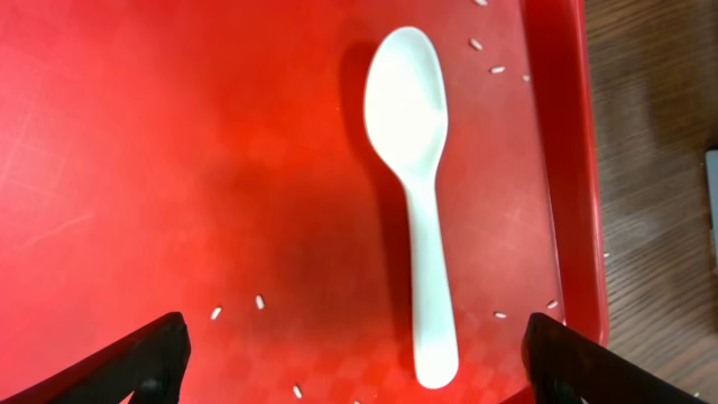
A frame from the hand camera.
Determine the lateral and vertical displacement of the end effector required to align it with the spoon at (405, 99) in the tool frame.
1.8 cm to the right / 4.8 cm up

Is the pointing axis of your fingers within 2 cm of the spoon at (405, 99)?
no

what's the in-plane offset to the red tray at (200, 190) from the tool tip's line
5.6 cm to the left / 2.0 cm up

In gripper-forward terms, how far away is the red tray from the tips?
~4.7 cm

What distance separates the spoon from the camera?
~13.3 cm

